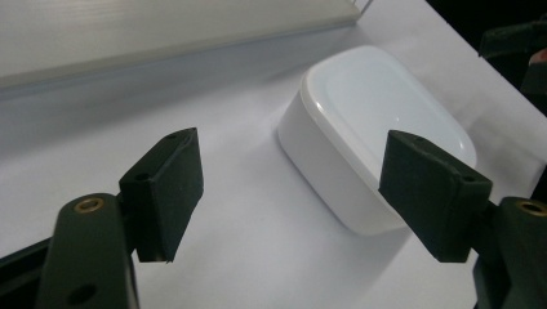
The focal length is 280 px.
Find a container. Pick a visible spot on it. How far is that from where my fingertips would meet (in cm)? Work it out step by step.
Where the fingertips would meet: at (285, 142), depth ≈ 10.8 cm
Container: at (361, 98), depth ≈ 18.8 cm
Forward = object depth - fingertip depth = 18.8 - 10.8 = 8.0 cm
Right of the fingertips ≈ 5.5 cm
Down from the fingertips ≈ -3.3 cm
Total distance = √(forward² + right² + down²) = √(8.0² + 5.5² + (-3.3)²) = 10.3 cm
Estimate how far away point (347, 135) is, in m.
0.17
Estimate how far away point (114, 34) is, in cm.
19.8
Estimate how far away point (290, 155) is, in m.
0.21
